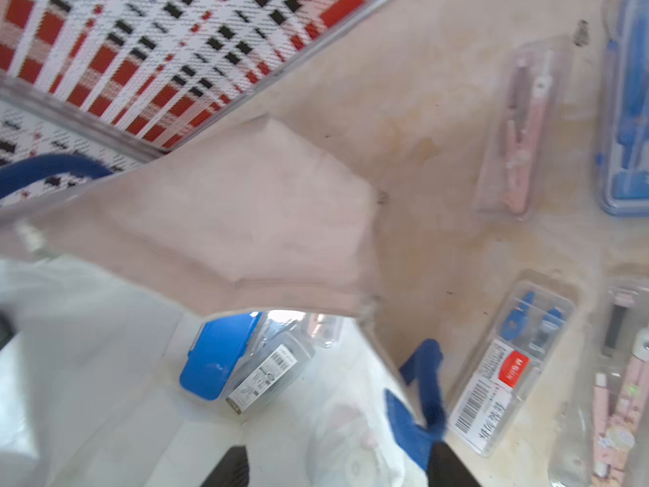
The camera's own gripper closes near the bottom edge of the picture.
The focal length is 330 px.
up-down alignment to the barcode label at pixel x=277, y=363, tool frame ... 13.6 cm down
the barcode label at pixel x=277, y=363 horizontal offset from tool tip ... 5.4 cm left
